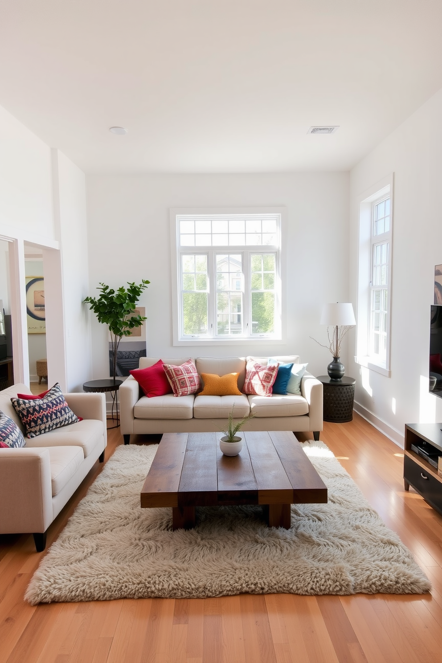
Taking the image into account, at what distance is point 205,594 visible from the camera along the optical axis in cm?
210

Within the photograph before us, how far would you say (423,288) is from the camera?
12.1 ft

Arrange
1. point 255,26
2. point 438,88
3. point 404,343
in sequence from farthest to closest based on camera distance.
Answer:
point 404,343
point 438,88
point 255,26

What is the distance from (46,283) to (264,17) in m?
3.34

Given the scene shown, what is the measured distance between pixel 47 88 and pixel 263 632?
3727 mm

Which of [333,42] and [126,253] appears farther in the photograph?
[126,253]

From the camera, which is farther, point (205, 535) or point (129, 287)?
point (129, 287)

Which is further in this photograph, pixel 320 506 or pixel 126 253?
pixel 126 253

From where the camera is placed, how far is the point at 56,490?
8.63ft

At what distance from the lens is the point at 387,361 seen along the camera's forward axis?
4391mm

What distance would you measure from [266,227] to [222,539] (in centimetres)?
408

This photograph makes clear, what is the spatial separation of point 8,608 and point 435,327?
3061 mm

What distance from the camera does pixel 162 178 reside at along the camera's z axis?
5.46m

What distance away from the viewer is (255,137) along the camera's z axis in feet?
13.9

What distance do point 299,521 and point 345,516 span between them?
0.31 metres

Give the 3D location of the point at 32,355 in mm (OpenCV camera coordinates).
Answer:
(-3522, 454, 7977)

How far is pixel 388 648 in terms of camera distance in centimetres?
178

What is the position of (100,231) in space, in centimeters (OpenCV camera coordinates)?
(-156, -129, 551)

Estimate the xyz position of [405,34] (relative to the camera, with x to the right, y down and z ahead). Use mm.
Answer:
(1123, -1812, 2598)

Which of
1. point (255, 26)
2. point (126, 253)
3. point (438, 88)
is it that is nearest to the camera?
point (255, 26)

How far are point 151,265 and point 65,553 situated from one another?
3.77 m

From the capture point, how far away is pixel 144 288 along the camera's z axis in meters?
5.43

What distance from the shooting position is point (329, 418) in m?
4.96
